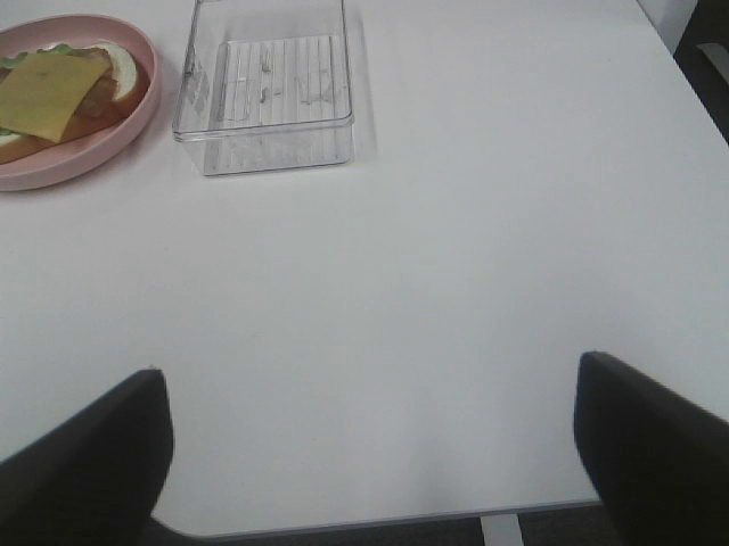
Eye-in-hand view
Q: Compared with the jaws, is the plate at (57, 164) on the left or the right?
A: left
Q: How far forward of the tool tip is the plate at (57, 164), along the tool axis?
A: approx. 32.8 cm
